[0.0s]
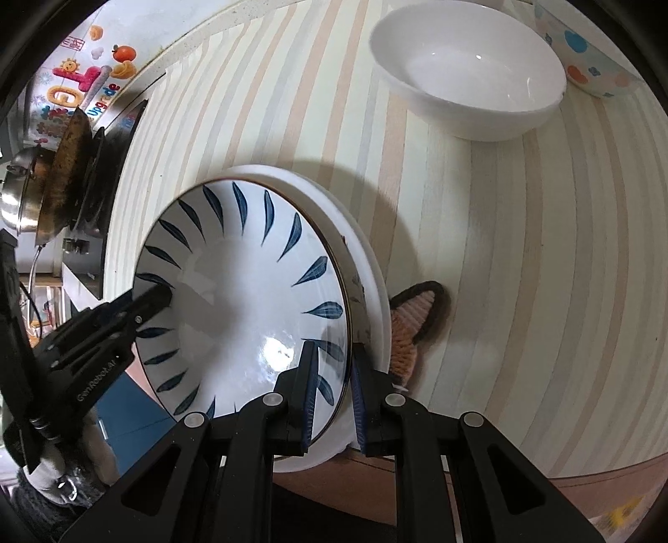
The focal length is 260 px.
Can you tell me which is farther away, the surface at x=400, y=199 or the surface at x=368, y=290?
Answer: The surface at x=400, y=199.
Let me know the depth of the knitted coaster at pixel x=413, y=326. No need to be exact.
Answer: 14 cm.
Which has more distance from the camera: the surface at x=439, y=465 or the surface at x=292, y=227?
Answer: The surface at x=292, y=227.
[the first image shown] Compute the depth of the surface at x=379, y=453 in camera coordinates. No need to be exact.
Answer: 6 cm.
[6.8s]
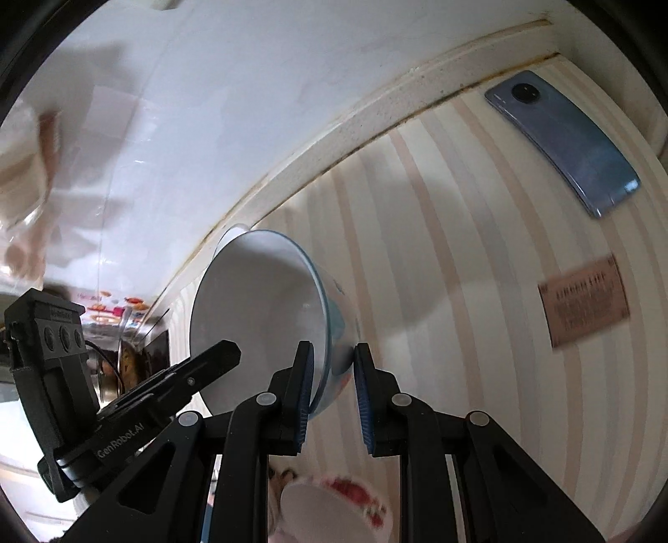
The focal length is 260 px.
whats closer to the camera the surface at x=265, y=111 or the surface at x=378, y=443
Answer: The surface at x=378, y=443.
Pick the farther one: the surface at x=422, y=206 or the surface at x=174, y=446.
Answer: The surface at x=422, y=206.
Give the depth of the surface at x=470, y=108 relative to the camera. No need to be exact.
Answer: 18 cm.
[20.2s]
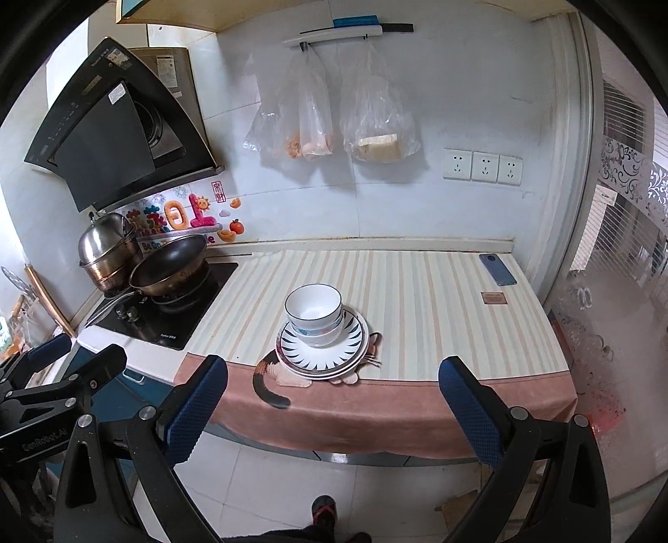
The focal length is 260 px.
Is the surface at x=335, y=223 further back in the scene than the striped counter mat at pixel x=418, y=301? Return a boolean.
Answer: True
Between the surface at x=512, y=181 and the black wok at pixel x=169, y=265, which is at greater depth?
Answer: The black wok at pixel x=169, y=265.
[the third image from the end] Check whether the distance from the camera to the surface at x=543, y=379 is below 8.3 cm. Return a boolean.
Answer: False
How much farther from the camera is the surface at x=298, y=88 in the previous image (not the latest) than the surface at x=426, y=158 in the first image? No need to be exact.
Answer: 5 cm.
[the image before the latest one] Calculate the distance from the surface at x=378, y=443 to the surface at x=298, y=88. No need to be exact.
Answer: 26 cm.
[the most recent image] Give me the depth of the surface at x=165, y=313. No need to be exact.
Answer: 72 cm.
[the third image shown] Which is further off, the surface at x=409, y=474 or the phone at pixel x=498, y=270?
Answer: The surface at x=409, y=474.
